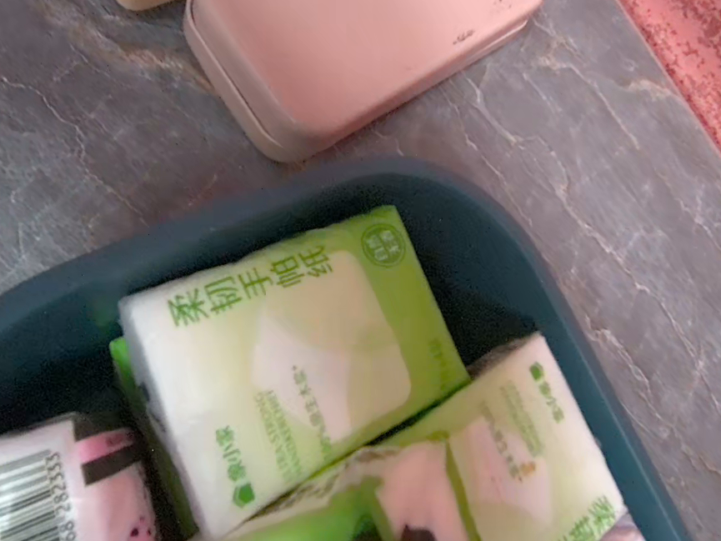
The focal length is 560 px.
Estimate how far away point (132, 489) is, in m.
0.11
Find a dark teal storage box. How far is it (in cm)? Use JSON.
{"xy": [18, 367], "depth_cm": 11.5}
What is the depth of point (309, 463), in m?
0.13
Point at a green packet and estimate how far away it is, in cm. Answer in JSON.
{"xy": [291, 349], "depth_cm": 13.1}
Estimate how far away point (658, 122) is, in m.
0.33
